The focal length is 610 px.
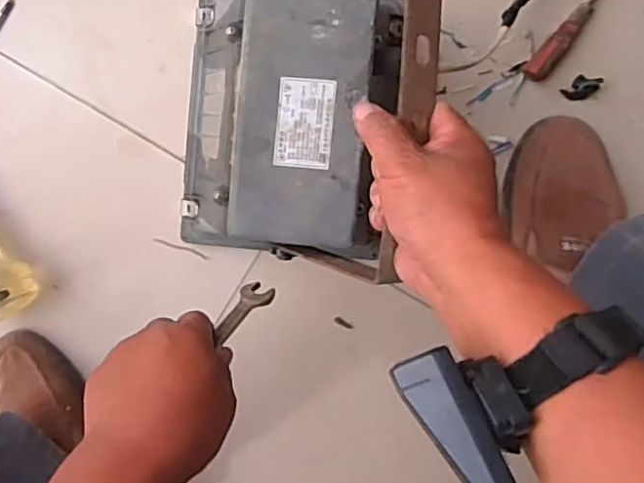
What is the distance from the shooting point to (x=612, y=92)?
0.622 m

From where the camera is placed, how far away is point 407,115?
0.397 meters

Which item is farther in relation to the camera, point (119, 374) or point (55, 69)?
point (55, 69)

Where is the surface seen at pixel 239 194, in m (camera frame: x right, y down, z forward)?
(-0.063, -0.036, 0.450)

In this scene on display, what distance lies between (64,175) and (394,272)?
37.0 cm

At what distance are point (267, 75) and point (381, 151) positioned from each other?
111 millimetres

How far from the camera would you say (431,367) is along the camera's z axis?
321 millimetres

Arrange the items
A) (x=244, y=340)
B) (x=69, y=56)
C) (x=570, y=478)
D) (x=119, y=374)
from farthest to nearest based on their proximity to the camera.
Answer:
(x=244, y=340) > (x=69, y=56) > (x=119, y=374) > (x=570, y=478)

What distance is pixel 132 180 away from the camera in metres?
0.596

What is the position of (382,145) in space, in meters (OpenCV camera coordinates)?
(0.033, -0.059, 0.378)

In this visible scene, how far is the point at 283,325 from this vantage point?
25.70 inches

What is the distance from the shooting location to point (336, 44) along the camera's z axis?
1.421 ft

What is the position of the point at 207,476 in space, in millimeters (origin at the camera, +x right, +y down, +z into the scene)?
(-129, 252, 677)

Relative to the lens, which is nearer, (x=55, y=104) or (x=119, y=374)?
(x=119, y=374)

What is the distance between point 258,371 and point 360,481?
5.74 inches

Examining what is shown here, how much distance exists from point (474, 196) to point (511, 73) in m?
0.301

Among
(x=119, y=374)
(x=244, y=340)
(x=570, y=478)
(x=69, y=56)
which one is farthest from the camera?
(x=244, y=340)

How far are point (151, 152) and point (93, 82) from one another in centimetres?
9.4

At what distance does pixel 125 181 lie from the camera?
596mm

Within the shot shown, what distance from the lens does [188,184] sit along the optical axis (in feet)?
1.914

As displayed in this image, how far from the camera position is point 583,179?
23.19 inches

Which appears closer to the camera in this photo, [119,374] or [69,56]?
[119,374]

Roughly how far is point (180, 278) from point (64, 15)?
11.41 inches
